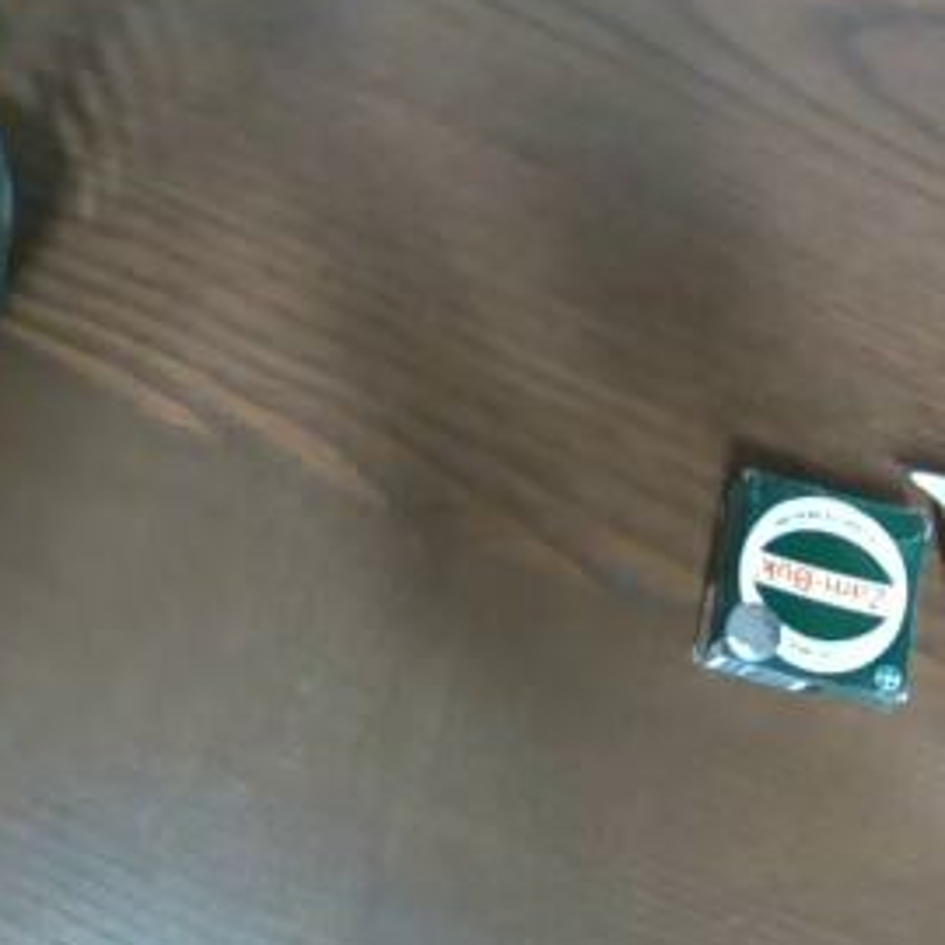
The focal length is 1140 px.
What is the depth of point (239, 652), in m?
0.358
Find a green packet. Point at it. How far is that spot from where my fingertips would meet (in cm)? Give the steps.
Where the fingertips would meet: pixel (467, 881), depth ≈ 9.5 cm
Green packet: pixel (813, 558), depth ≈ 35.9 cm
Forward = object depth - fingertip depth = 35.9 - 9.5 = 26.4 cm
Right of the fingertips ≈ 10.7 cm
Down from the fingertips ≈ -0.9 cm
Distance = √(forward² + right² + down²) = √(26.4² + 10.7² + (-0.9)²) = 28.5 cm
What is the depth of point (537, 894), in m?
0.347
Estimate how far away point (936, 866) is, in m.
0.362
